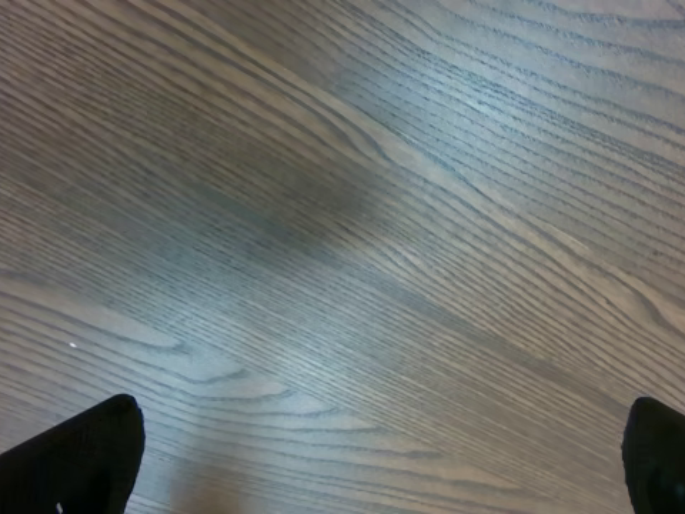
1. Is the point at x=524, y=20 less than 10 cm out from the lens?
no
